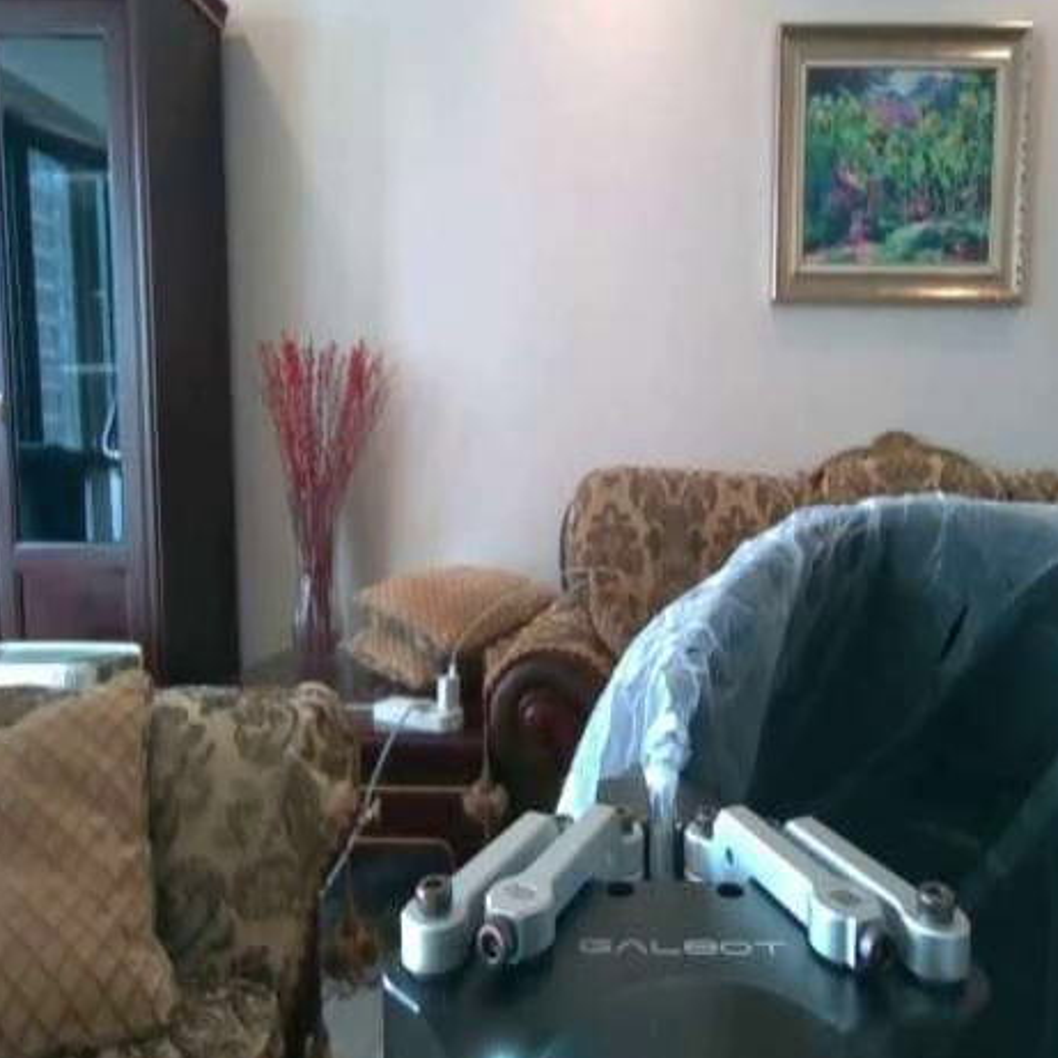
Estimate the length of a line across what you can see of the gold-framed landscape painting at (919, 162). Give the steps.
True span ≈ 81.1 cm
Opposite edges: (778, 160), (1028, 165)
Span in the image = √((1028 - 778)² + (165 - 160)²) = 250 px
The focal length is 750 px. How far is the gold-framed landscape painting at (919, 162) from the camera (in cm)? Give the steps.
Distance from the camera = focal length × true span / span in the image = 750 × 81.1 / 250 = 243.3 cm
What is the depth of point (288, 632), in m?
2.522
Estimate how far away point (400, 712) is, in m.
1.717
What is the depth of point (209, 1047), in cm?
86.5
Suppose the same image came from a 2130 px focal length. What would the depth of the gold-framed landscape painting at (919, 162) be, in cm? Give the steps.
Distance from the camera = focal length × true span / span in the image = 2130 × 81.1 / 250 = 691.0 cm
